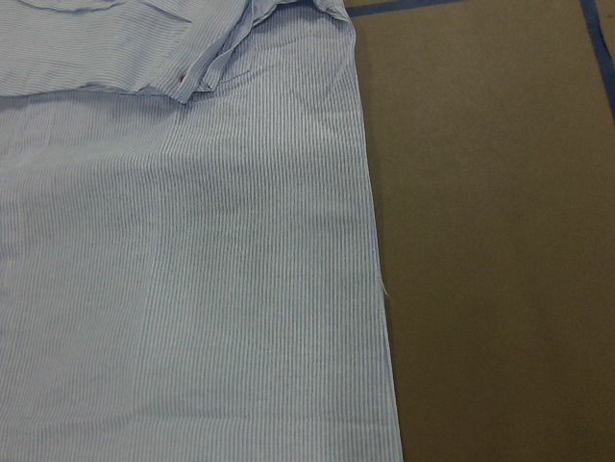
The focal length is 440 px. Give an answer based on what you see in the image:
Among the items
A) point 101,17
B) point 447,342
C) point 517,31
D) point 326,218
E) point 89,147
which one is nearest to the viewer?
point 447,342

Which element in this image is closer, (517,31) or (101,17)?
(517,31)

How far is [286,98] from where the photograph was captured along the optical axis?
0.332 meters

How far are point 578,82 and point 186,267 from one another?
0.965 ft

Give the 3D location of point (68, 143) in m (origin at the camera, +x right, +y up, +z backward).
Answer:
(-0.192, 0.068, -0.355)

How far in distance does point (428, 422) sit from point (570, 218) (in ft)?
0.489

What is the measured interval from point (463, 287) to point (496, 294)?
0.019 m

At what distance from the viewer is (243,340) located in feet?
0.913

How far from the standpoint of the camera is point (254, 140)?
0.320 metres

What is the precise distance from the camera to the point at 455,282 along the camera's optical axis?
0.270 meters

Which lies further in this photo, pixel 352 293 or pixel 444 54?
pixel 444 54

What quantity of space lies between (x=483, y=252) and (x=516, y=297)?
32 millimetres

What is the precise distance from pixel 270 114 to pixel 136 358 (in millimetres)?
191

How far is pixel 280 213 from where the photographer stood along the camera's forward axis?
11.87 inches

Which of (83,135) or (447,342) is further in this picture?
(83,135)

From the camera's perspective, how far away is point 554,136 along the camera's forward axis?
11.44 inches

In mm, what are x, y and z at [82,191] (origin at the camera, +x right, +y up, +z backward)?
(-166, 28, -326)

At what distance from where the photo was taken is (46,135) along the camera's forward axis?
14.23 inches

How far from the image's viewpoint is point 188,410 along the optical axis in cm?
27.0

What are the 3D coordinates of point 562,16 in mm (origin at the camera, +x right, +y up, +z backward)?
(184, 154, -320)

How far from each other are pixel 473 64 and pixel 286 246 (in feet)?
0.613

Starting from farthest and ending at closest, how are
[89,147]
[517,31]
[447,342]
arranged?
[89,147] → [517,31] → [447,342]

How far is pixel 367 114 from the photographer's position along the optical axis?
32.0cm
